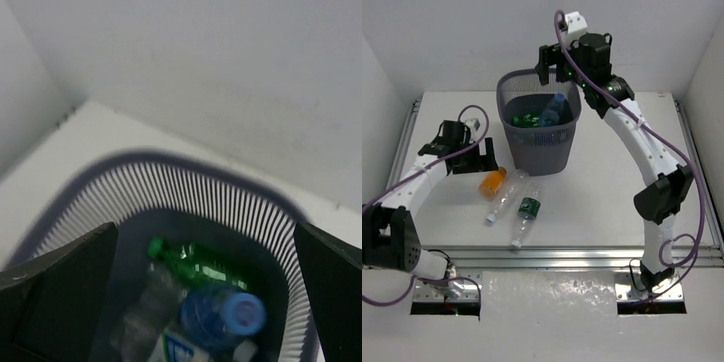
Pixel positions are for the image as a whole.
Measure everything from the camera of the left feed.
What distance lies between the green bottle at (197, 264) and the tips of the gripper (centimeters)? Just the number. 27.6
